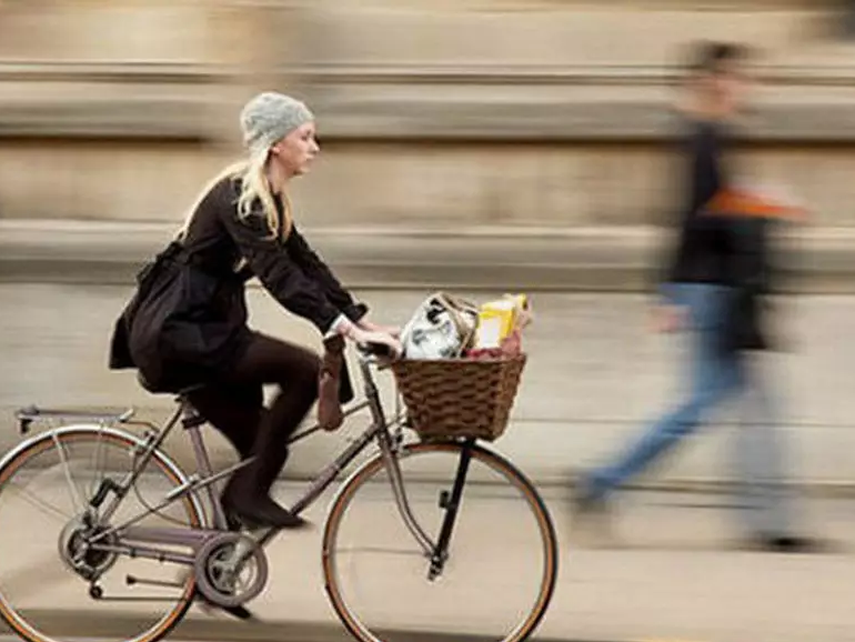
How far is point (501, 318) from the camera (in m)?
12.06
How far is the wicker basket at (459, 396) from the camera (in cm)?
1204.7
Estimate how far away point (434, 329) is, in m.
12.10
